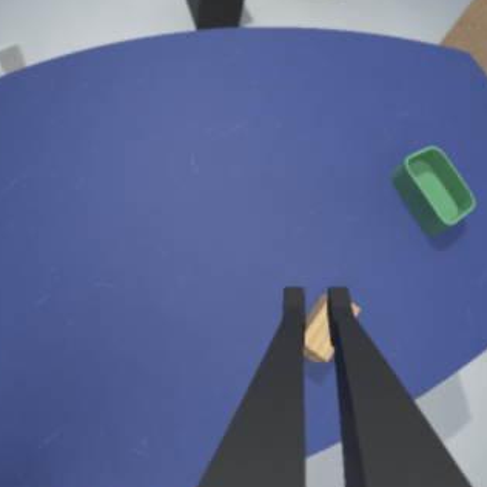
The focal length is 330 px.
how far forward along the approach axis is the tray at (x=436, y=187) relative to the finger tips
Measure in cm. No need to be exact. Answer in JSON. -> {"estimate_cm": 26}
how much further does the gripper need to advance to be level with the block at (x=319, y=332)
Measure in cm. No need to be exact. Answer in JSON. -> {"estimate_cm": 7}
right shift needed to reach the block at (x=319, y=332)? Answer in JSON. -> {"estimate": true}
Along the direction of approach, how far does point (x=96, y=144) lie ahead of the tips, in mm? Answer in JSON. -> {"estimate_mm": 181}
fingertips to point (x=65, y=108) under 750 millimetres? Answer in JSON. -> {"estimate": true}
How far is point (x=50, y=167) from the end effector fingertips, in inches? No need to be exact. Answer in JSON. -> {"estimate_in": 12}
